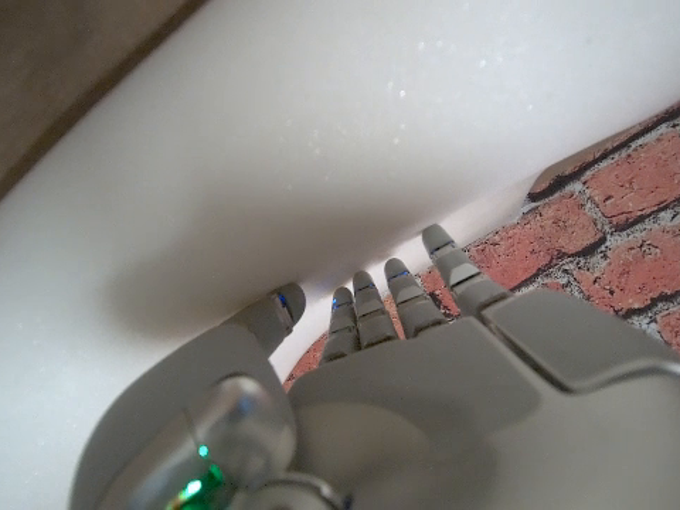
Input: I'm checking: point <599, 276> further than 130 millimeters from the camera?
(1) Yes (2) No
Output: 1
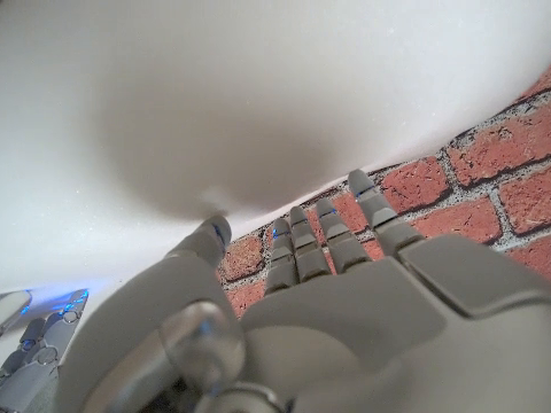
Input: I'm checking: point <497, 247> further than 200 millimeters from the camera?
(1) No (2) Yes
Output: 2
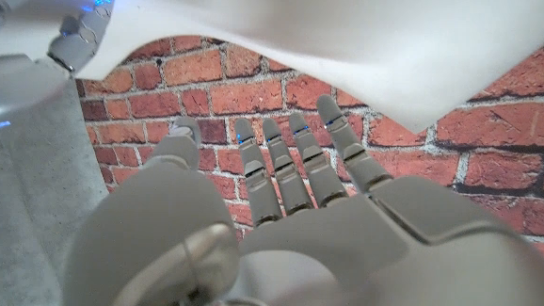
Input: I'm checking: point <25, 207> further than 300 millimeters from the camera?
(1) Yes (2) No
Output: 1
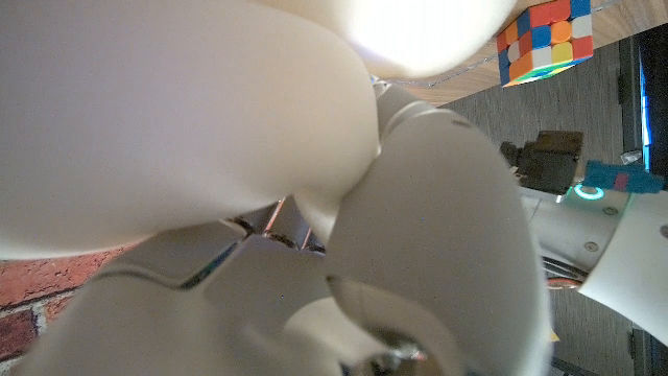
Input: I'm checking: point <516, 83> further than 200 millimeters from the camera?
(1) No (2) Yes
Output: 2
